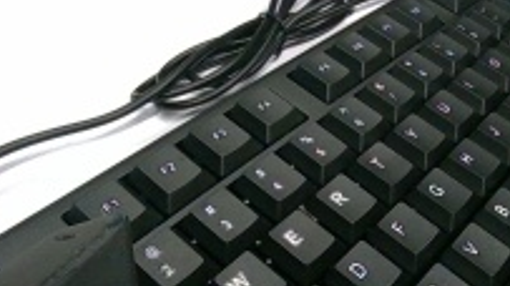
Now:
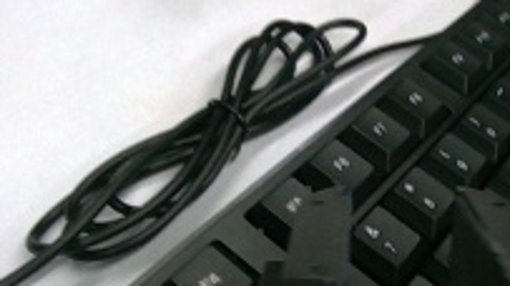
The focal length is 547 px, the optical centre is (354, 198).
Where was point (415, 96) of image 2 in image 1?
[416, 9]
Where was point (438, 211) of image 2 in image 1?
[429, 79]
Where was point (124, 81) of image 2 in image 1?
[192, 6]
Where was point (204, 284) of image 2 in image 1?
[261, 106]
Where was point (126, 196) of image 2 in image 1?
[194, 72]
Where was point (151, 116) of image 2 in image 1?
[214, 29]
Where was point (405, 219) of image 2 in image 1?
[404, 81]
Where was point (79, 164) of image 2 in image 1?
[162, 56]
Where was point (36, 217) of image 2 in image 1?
[133, 85]
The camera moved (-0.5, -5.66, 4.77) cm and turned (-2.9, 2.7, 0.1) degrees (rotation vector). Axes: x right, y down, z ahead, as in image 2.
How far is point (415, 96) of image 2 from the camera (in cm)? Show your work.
Match in image 1: (416, 9)
Lens distortion: small
Without the rotation = (416, 9) rotated by (2.9, -2.7, -0.1) degrees = (391, -22)
Shift in y = -22 - 96 = -118 px
Pixels from centre = -22 - 198 = -220 px
Depth = (focal length * move down - pixels from centre * move ahead) / shift = (547 * (-5.66) - (-220) * 4.77) / (-118) = (-3096.02 - (-1049.4)) / (-118) = -2046.62 / (-118) = 17.3 cm
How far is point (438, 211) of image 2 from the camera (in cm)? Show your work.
Match in image 1: (429, 79)
Lens distortion: small
Without the rotation = (429, 79) rotated by (2.9, -2.7, -0.1) degrees = (403, 50)
Shift in y = 50 - 211 = -161 px
Pixels from centre = 50 - 198 = -148 px
Depth = (focal length * move down - pixels from centre * move ahead) / shift = (547 * (-5.66) - (-148) * 4.77) / (-161) = (-3096.02 - (-705.96)) / (-161) = -2390.06 / (-161) = 14.8 cm
